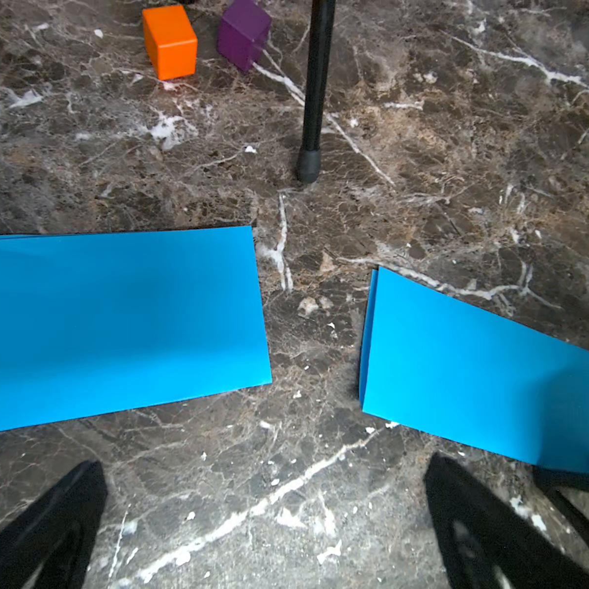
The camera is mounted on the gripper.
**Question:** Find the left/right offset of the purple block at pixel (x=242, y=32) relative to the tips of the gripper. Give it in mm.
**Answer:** 13 mm left

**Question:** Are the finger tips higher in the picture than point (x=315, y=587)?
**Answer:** yes

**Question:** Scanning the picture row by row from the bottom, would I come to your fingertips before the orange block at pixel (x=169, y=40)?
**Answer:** yes

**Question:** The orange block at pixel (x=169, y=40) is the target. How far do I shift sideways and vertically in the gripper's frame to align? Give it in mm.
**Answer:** 62 mm left and 127 mm up

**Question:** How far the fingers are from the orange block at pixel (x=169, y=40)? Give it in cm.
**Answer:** about 25.6 cm

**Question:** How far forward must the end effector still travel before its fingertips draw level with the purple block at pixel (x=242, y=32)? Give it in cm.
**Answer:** about 23.5 cm

